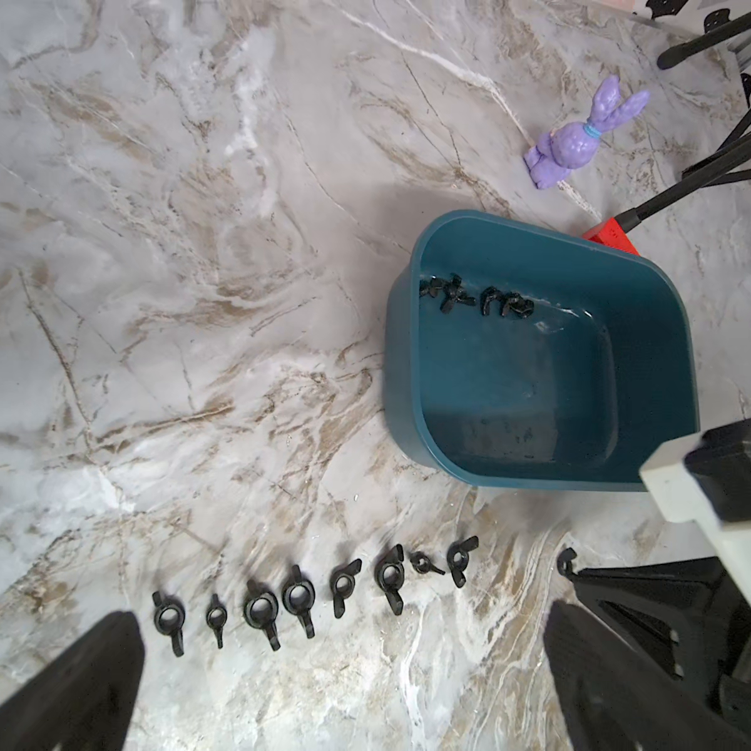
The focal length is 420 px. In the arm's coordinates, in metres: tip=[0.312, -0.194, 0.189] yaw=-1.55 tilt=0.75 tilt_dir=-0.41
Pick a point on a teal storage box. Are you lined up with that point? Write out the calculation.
Teal storage box: at (546, 400)
Spot straight below the gripper: (242, 537)
Gap right in the picture ≈ 0.239 m
Gap up in the picture ≈ 0.091 m
Picture right, in the arm's axes = (cos(yaw), sin(yaw)) = (cos(-1.55), sin(-1.55)) = (0.021, -1.000)
Picture up, in the arm's axes = (-sin(yaw), cos(yaw)) = (1.000, 0.021)
Move = gap right × picture right + gap up × picture up = 0.239 × (0.021, -1.000) + 0.091 × (1.000, 0.021) = (0.096, -0.237) m
New position = tip + move = (0.312, -0.194) + (0.096, -0.237) = (0.408, -0.431) m
Length of the move = √(0.096² + (-0.237)²) = 0.256 m
Lined up (within 0.02 m)? 0.256 ≥ 0.02, so no
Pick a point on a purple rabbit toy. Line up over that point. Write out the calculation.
Purple rabbit toy: at (562, 152)
Spot straight below the gripper: (242, 537)
Gap right in the picture ≈ 0.240 m
Gap up in the picture ≈ 0.277 m
Picture right, in the arm's axes = (cos(yaw), sin(yaw)) = (cos(-1.55), sin(-1.55)) = (0.021, -1.000)
Picture up, in the arm's axes = (-sin(yaw), cos(yaw)) = (1.000, 0.021)
Move = gap right × picture right + gap up × picture up = 0.240 × (0.021, -1.000) + 0.277 × (1.000, 0.021) = (0.282, -0.234) m
New position = tip + move = (0.312, -0.194) + (0.282, -0.234) = (0.594, -0.428) m
Length of the move = √(0.282² + (-0.234)²) = 0.366 m
Lined up before the move (within 0.02 m)? 0.366 ≥ 0.02, so no
